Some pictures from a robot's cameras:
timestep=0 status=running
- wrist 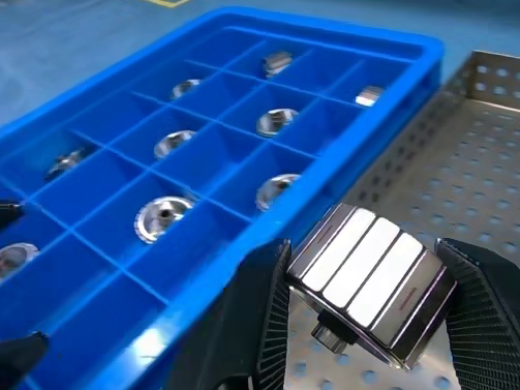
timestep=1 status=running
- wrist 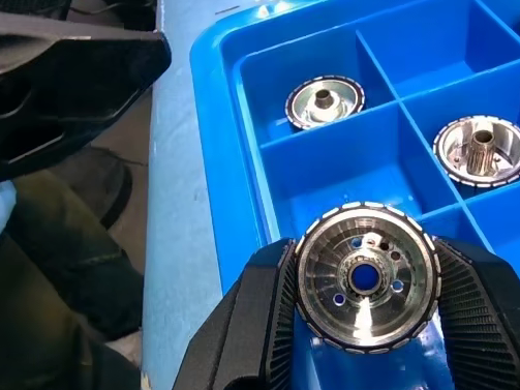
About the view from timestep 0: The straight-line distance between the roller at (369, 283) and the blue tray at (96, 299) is 17.6 cm.
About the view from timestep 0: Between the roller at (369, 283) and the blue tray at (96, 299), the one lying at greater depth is the blue tray.
